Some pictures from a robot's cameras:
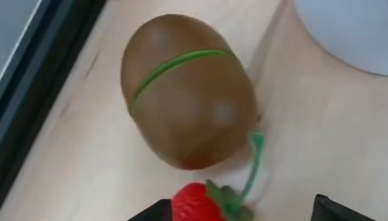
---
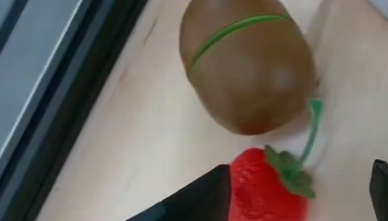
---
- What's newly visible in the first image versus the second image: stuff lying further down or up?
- up
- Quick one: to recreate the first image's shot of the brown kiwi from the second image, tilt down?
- no
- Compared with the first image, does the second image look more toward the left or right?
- left
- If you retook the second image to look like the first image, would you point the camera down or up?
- up
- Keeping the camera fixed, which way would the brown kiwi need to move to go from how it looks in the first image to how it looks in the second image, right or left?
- right
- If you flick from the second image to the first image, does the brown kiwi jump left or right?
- left
